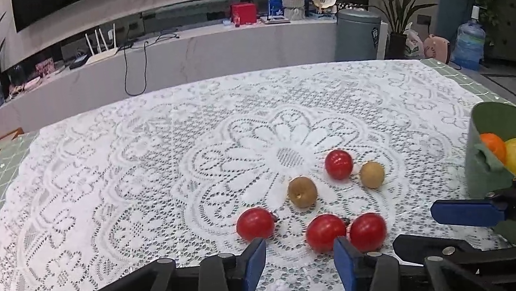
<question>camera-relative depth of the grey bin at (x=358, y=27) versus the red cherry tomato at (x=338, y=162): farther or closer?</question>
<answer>farther</answer>
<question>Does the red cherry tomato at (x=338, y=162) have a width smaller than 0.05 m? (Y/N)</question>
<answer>Y</answer>
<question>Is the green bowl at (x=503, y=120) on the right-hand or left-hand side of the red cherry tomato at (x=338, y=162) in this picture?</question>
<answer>right</answer>
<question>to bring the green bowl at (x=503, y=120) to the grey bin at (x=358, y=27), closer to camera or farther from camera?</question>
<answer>farther</answer>
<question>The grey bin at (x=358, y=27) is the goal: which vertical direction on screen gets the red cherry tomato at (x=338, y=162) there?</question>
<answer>up</answer>
